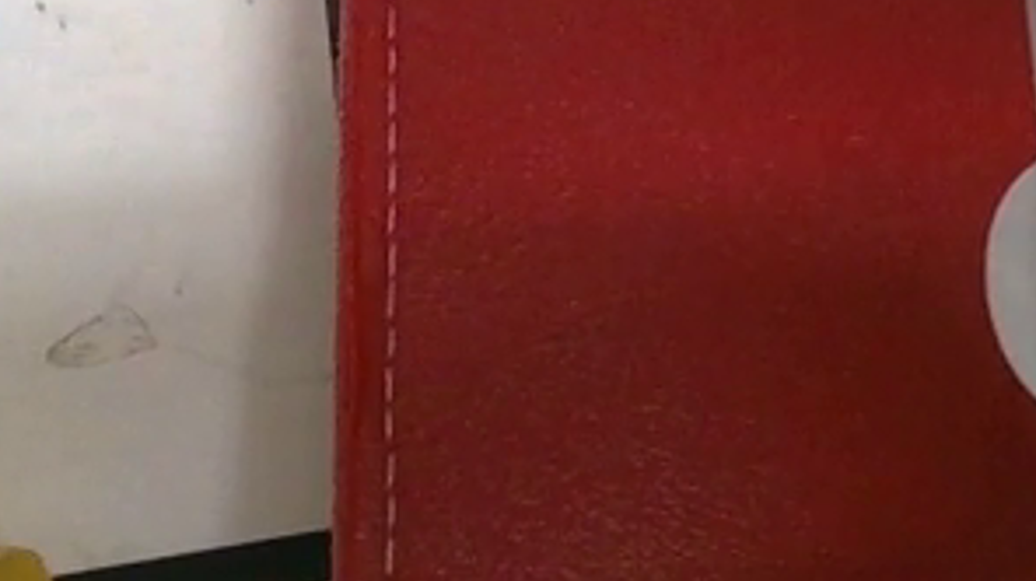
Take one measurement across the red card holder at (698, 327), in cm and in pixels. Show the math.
Physical size ≈ 5.1 cm
Edges: (341, 295), (985, 295)
Apparent size = 985 − 341 = 644 px
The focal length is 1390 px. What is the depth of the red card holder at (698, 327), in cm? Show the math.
Depth = focal length × physical size ÷ apparent size = 1390 × 5.1 ÷ 644 = 11.0 cm
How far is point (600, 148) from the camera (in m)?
0.106
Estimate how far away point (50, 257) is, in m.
0.104
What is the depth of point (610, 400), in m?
0.101
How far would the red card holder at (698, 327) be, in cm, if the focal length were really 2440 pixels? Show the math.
Depth = focal length × physical size ÷ apparent size = 2440 × 5.1 ÷ 644 = 19.3 cm
